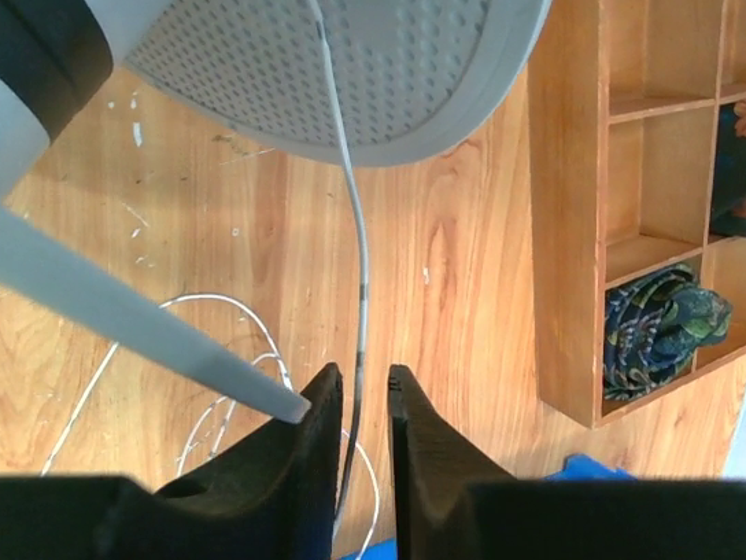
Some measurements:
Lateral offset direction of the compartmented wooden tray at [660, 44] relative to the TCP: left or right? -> right
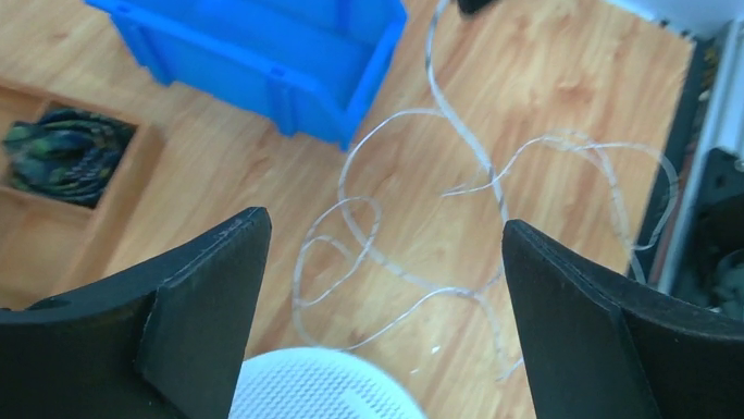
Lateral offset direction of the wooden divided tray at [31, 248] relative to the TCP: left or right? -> left
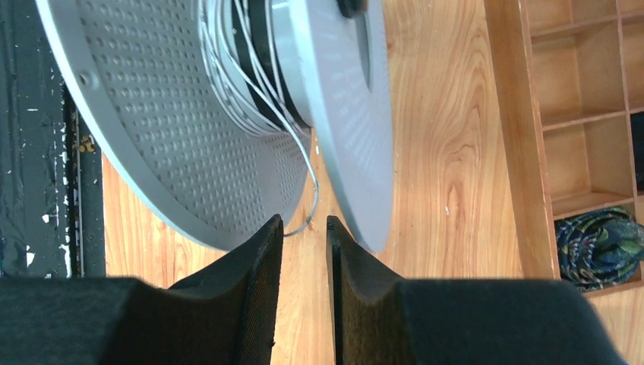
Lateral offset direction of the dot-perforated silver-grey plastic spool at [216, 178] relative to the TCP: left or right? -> left
